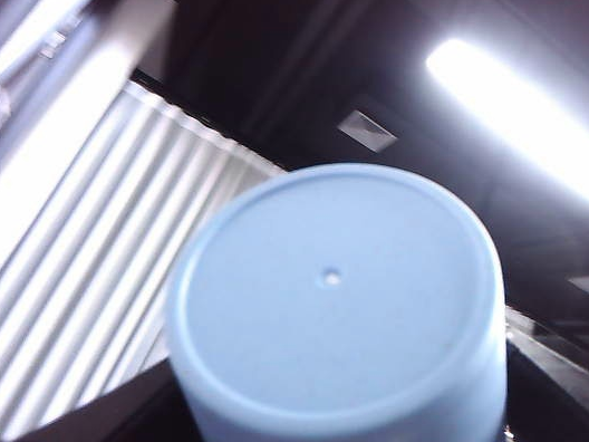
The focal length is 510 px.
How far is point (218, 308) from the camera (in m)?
0.085
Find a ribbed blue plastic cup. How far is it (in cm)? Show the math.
Pixel: (336, 330)
Endpoints: (169, 334), (503, 334)
Apparent size = 503 − 169 = 334 px
Real size ≈ 5.5 cm
Depth = focal length × real size / apparent size = 510 × 5.5 / 334 = 8.4 cm
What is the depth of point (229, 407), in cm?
7.5
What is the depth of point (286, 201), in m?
0.099
